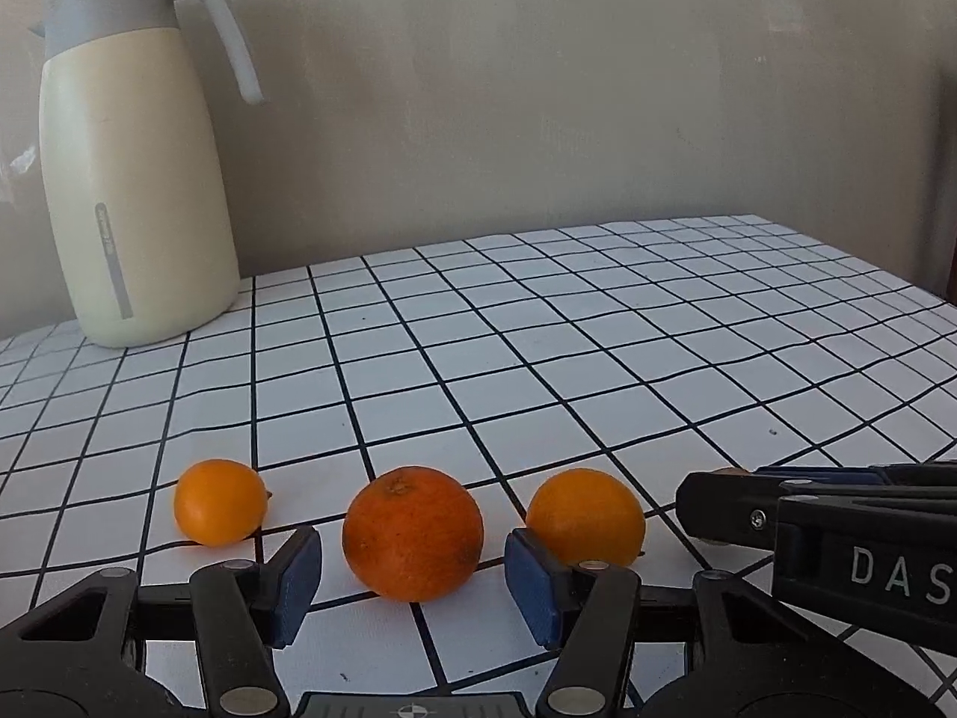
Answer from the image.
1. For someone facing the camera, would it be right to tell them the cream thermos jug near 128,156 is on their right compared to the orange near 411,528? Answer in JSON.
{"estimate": "yes"}
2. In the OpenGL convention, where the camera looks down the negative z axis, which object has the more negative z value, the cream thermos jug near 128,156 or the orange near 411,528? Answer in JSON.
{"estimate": "the cream thermos jug"}
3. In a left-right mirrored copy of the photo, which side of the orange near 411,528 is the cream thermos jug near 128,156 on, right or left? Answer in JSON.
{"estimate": "right"}
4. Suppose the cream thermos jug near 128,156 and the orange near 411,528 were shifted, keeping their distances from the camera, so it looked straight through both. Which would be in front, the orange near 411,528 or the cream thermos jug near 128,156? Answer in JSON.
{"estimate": "the orange"}
